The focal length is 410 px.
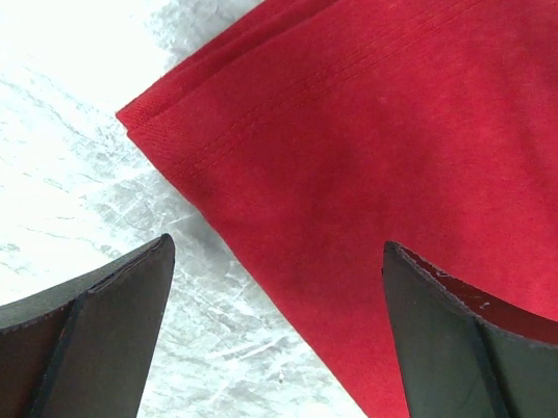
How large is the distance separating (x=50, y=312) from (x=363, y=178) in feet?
0.381

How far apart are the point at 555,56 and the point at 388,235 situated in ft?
0.296

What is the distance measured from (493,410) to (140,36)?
0.141 meters

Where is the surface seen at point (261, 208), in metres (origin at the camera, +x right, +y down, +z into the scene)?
(-0.007, 0.000, 0.165)

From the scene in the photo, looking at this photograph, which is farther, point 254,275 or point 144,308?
point 254,275

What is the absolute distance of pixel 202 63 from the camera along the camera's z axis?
140 millimetres

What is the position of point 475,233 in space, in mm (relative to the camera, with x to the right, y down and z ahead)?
(85, 11, 173)

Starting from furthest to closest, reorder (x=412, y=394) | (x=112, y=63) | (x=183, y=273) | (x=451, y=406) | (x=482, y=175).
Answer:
(x=183, y=273) → (x=482, y=175) → (x=112, y=63) → (x=412, y=394) → (x=451, y=406)

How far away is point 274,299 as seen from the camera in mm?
186

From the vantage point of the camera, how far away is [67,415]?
0.084 metres

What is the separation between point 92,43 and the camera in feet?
0.449

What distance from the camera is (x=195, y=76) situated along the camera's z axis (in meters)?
0.142

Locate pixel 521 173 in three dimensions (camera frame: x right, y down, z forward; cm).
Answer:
(9.8, -1.5, 16.0)

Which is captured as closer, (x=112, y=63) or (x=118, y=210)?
(x=112, y=63)

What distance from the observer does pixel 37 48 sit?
0.450 feet

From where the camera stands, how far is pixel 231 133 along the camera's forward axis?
151 mm

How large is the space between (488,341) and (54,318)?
0.079 m

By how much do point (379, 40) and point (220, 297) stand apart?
126 millimetres

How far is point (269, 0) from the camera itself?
0.431ft

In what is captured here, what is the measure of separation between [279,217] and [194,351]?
86 mm

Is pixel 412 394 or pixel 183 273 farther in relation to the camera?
pixel 183 273

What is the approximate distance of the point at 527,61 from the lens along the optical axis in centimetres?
14.1

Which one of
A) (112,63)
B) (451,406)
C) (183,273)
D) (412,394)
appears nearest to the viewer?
(451,406)
